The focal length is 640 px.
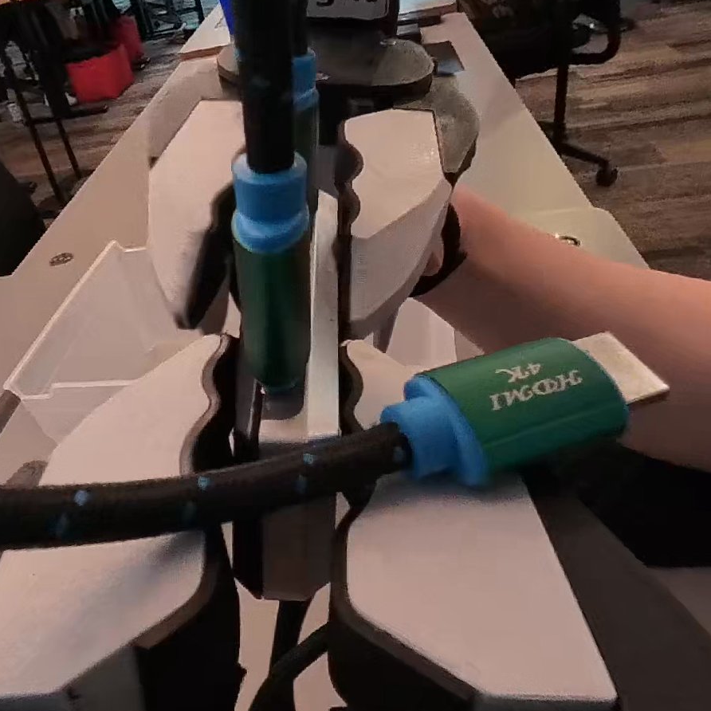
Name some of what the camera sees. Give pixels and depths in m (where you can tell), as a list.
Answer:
- blue collar [271,204]: 0.083 m
- flat silver-and-black HDMI switch [292,520]

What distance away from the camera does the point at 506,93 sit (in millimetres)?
1175

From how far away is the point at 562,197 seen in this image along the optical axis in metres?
0.83

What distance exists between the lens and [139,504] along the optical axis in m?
0.07

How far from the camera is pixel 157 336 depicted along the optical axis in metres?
0.61

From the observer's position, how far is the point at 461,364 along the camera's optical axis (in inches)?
3.77

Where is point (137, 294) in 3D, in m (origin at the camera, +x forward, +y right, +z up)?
(0.591, -0.209, 0.056)

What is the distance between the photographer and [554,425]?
91mm

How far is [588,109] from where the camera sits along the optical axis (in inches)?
118.24

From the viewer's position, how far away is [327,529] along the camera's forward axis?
0.327 feet
